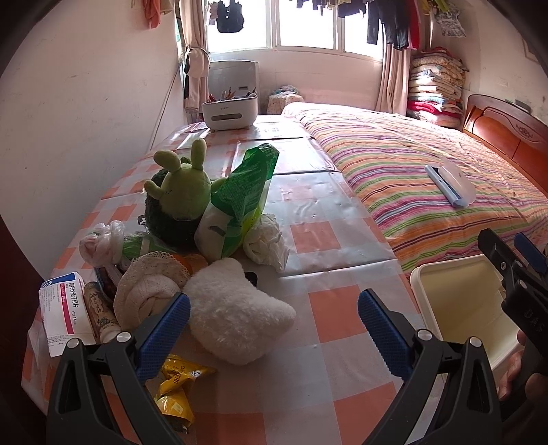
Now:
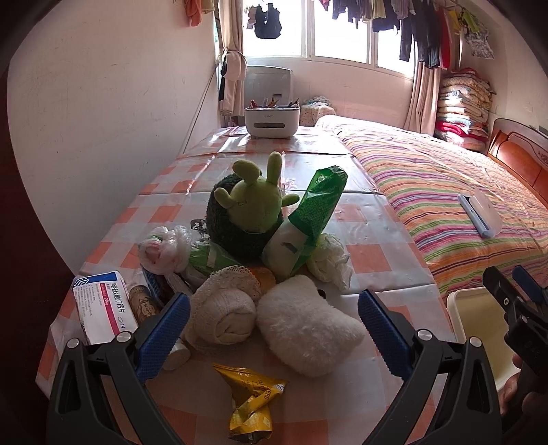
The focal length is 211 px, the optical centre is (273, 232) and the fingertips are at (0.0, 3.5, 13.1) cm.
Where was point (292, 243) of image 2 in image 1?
[219, 226]
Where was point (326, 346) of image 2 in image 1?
[242, 330]
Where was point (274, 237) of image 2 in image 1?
[201, 222]
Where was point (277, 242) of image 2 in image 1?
[204, 226]
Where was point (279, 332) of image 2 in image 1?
[195, 316]
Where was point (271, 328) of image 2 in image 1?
[190, 312]
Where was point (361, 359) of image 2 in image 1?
[300, 347]
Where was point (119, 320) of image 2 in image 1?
[72, 314]
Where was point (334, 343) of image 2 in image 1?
[251, 327]
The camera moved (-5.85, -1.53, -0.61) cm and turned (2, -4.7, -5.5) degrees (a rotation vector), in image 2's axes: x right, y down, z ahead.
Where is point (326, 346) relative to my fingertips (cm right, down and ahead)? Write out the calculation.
Match in image 1: (242, 330)
Lens distortion: too large to triangulate
Depth ~ 14.2 cm
Right of the camera ~ 4.1 cm
Down from the camera ~ 8.8 cm
Offset = (right, down, depth) - fingertips = (4.1, 8.8, 14.2) - (0.0, 3.5, 13.1) = (4.1, 5.3, 1.1) cm
Between the fingers? no
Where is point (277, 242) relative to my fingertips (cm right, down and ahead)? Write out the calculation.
Match in image 1: (204, 226)
Lens distortion: small
With the camera's turn undone = (204, 226) rotated by (-2, 4.7, 5.5) degrees = (223, 228)
Parallax in x = 223 - 277 = -54 px
Pixels from centre = 223 - 273 = -50 px
Depth = (focal length * move right - pixels from centre * move ahead) / parallax = (211 * (-5.85) - (-50) * (-0.61)) / (-54) = (-1234.35 - 30.5) / (-54) = -1264.85 / (-54) = 23.4 cm
Right of the camera = (x - centre x) * depth / focal length = (277 - 273) * 23.4 / 211 = 0.4 cm
Down from the camera = (y - centre y) * depth / focal length = (242 - 232) * 23.4 / 211 = 1.1 cm
Offset = (right, down, depth) - fingertips = (0.4, 1.1, 23.4) - (0.0, 3.5, 13.1) = (0.4, -2.4, 10.3) cm
Between the fingers? no
